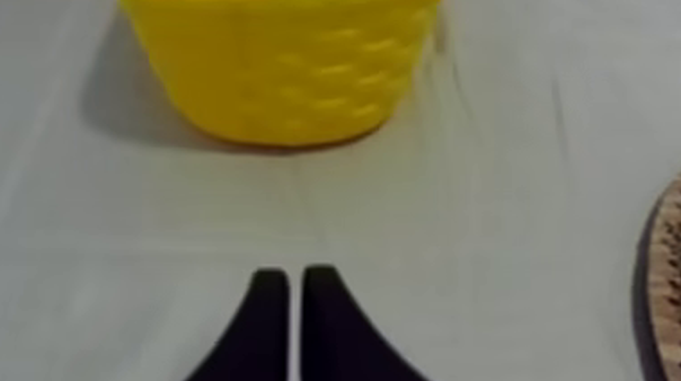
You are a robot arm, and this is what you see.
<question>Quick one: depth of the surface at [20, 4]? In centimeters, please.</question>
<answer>59.3 cm</answer>
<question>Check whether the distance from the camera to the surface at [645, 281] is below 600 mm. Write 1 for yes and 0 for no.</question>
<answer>1</answer>
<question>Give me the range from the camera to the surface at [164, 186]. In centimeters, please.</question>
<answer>41.9 cm</answer>
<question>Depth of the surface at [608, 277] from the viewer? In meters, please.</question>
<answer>0.357 m</answer>
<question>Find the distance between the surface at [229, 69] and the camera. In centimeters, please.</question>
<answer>37.9 cm</answer>
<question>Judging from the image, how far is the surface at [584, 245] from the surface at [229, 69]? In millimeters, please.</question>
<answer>223 mm</answer>
